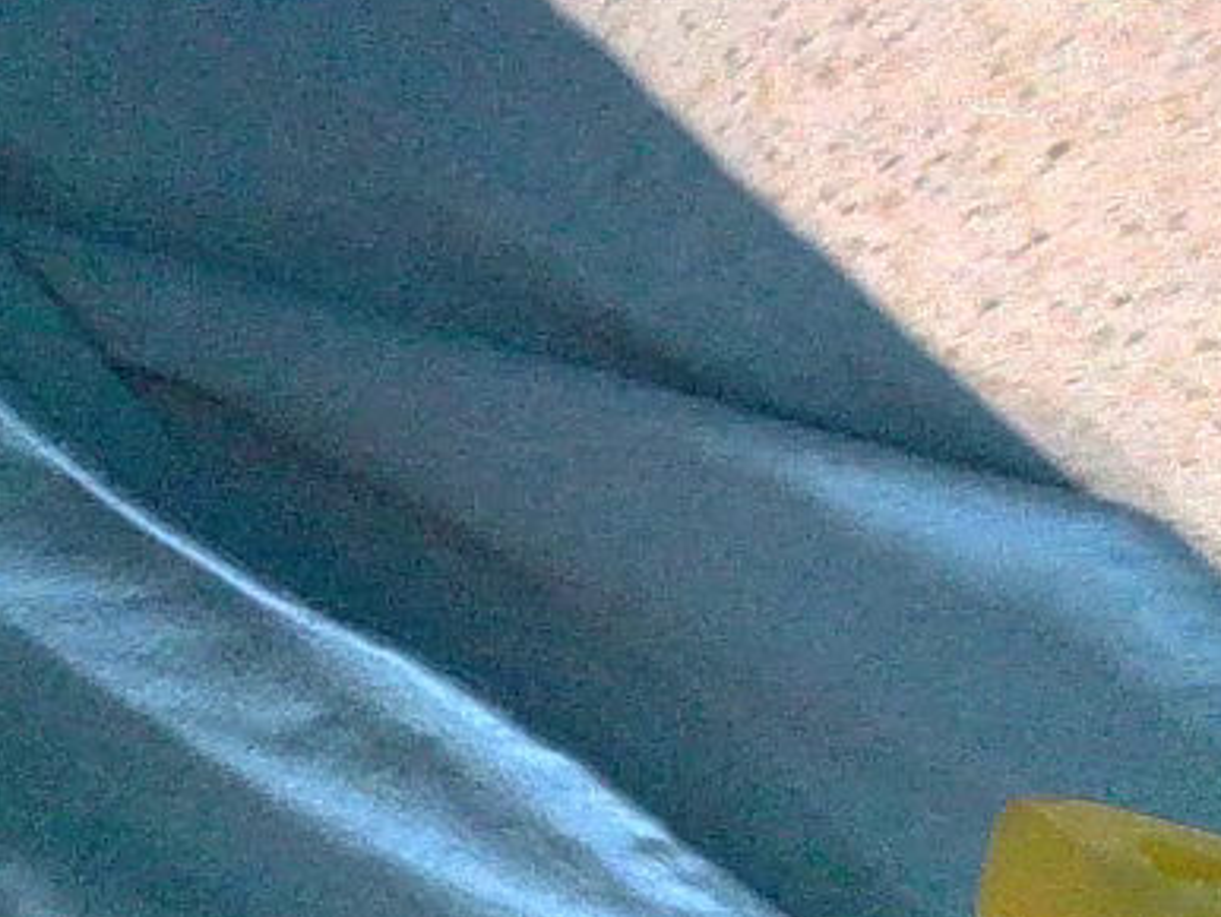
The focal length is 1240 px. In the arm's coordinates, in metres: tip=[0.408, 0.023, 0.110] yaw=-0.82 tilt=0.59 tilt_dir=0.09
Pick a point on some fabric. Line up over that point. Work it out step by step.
Fabric: pixel (86, 343)
Going straight down, the gripper lands at: (232, 631)
Error right in the picture ≈ -0.020 m
Error up in the picture ≈ 0.042 m
Picture right, in the arm's axes = (cos(yaw), sin(yaw)) = (cos(-0.82), sin(-0.82)) = (0.682, -0.731)
Picture up, in the arm's axes = (-sin(yaw), cos(yaw)) = (0.731, 0.682)
Move = error right × picture right + error up × picture up = -0.020 × (0.682, -0.731) + 0.042 × (0.731, 0.682) = (0.017, 0.043) m
New position = tip + move = (0.408, 0.023) + (0.017, 0.043) = (0.425, 0.066) m
Distance to move = √(0.017² + 0.043²) = 0.046 m
Lined up before moving (within 0.02 m)? 0.046 ≥ 0.02, so no
